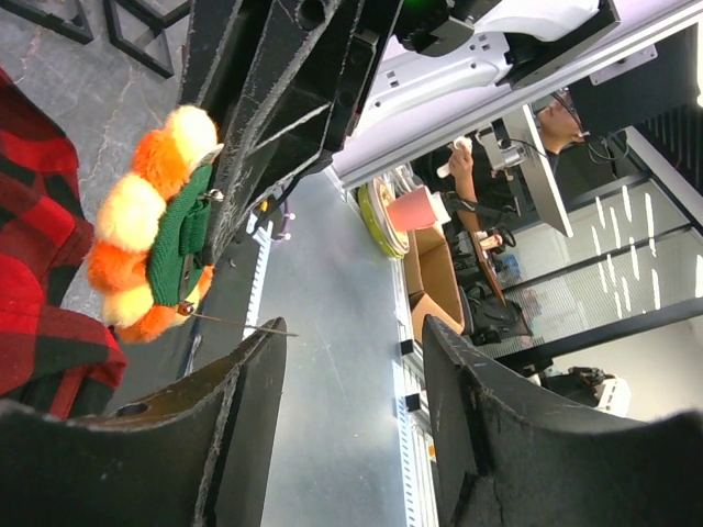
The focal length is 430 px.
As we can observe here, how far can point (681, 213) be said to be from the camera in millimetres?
4176

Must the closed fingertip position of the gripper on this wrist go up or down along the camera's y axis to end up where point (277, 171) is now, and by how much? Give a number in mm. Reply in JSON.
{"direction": "up", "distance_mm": 55}

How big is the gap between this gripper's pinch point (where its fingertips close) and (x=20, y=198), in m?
0.221

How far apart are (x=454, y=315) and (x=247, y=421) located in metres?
1.086

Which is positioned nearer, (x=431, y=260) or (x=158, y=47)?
(x=158, y=47)

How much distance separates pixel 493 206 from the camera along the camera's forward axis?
145.4 centimetres

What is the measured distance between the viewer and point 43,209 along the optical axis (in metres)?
0.253

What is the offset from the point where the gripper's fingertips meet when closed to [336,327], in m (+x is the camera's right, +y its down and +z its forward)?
(-0.027, 0.068, 0.454)

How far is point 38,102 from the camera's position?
0.308m

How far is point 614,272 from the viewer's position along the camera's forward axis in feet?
14.010

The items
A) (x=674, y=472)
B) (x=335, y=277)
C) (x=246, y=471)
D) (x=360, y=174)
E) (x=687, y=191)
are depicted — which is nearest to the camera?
(x=674, y=472)

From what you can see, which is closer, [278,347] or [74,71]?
[278,347]

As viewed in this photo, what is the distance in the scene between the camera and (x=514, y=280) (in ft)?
14.959

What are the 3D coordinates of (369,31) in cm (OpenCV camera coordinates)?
(0.5, -8.8, 16.1)

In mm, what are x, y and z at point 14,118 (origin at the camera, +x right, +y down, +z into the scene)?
(-224, -97, 278)

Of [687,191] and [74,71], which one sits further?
[687,191]

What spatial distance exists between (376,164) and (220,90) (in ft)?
2.429

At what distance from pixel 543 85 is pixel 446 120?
0.170m

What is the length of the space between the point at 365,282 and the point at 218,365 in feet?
2.222

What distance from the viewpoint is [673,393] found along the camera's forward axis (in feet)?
12.039

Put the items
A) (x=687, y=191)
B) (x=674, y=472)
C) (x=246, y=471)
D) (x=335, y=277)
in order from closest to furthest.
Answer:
1. (x=674, y=472)
2. (x=246, y=471)
3. (x=335, y=277)
4. (x=687, y=191)

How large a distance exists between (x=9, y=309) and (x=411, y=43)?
0.268 metres

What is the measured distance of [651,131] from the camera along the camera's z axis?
4.393 meters

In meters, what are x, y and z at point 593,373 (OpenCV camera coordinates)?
(0.521, 0.239, 0.940)

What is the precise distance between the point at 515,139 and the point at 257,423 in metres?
1.053

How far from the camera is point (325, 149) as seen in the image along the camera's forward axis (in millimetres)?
188

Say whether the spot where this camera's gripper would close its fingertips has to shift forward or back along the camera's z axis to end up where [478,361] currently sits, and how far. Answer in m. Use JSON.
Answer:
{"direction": "back", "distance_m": 0.052}
